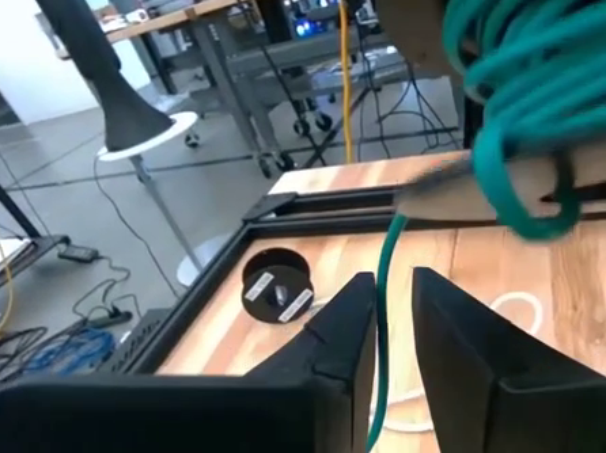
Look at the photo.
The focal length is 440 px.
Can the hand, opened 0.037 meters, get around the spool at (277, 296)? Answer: no
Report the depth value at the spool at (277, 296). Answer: It's roughly 41.5 centimeters from the lens.
